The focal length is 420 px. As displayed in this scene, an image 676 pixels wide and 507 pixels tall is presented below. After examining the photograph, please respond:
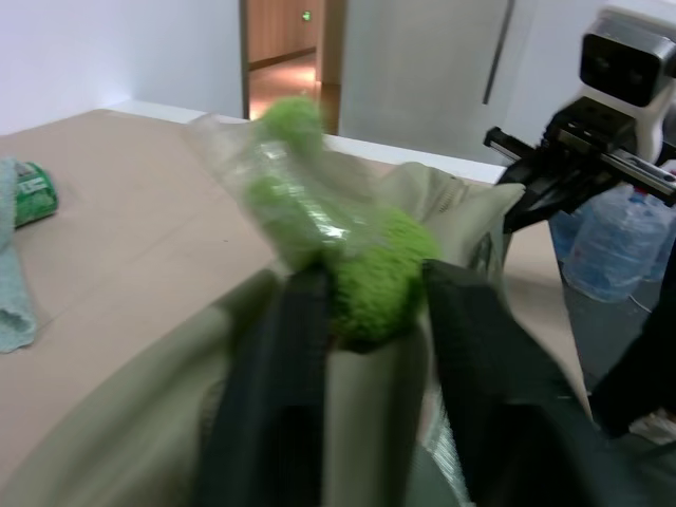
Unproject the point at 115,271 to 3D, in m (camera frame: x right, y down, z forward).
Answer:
(-0.192, 0.015, 0.357)

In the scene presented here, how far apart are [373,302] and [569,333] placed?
369 millimetres

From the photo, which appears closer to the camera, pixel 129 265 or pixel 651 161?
pixel 651 161

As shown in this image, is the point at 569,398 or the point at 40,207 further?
the point at 40,207

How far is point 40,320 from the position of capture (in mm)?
302

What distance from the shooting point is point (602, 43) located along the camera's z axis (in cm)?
20.6

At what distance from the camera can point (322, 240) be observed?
9.4 centimetres

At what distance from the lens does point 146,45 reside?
2.769 feet

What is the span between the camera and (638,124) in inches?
8.82

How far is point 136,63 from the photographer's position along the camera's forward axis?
83.4 cm

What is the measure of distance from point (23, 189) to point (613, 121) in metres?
0.475

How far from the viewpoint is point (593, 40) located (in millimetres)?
209

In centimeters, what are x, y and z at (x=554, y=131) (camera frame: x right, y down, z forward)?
(12.4, -7.1, 23.7)

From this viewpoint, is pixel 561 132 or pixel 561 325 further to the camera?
pixel 561 325

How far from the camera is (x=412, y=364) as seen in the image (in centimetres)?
9.8

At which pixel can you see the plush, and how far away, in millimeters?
(380, 263), 100 millimeters

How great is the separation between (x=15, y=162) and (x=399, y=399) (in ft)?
1.515

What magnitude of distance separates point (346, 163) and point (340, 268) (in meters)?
0.030
